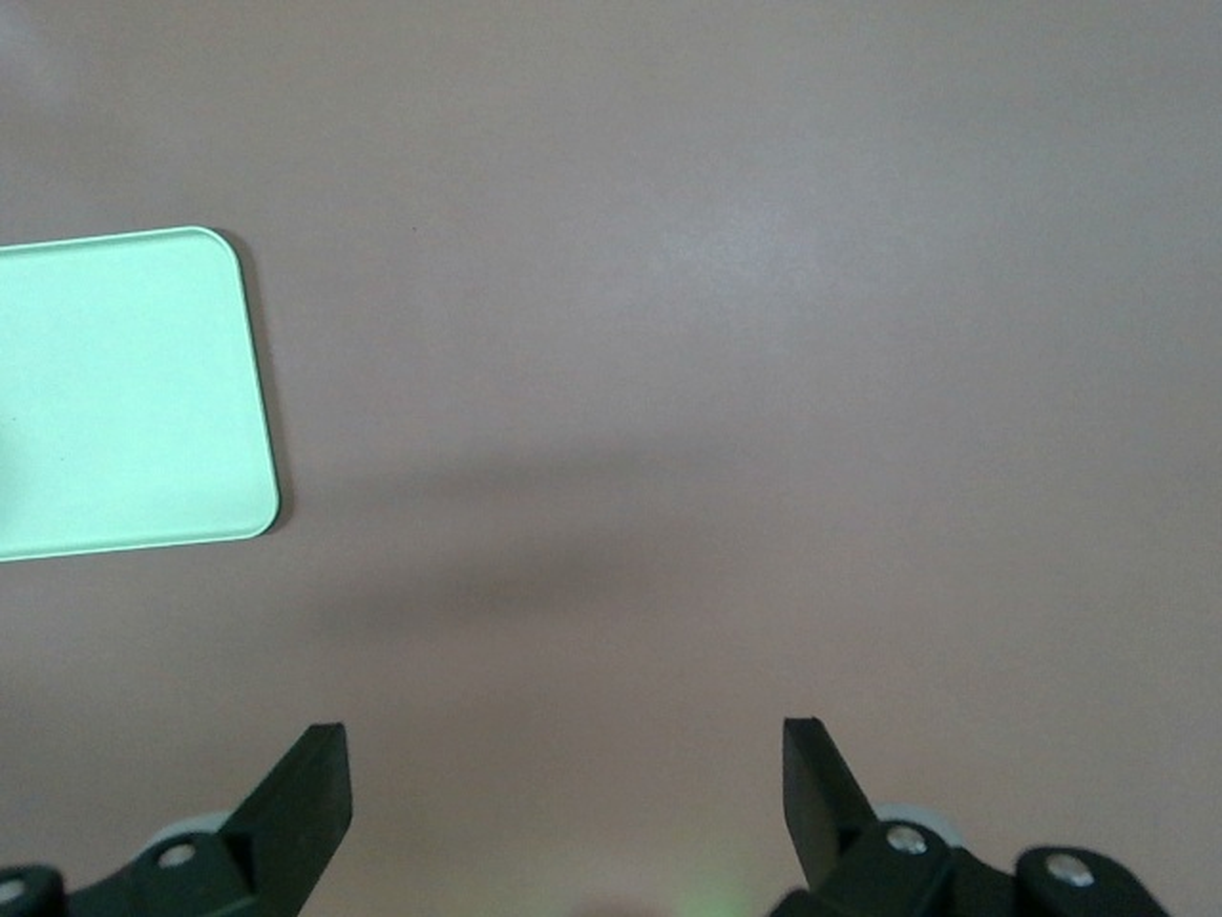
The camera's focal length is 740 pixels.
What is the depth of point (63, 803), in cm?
71.0
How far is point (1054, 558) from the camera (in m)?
0.635
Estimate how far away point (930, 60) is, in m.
0.574
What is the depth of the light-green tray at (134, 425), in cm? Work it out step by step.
Real size ≈ 26.7 cm
Edge pixels: (112, 238), (141, 546)
Apparent size = √((141 − 112)² + (546 − 238)²) = 309 px
Depth = focal length × real size / apparent size = 740 × 26.7 / 309 = 63.9 cm
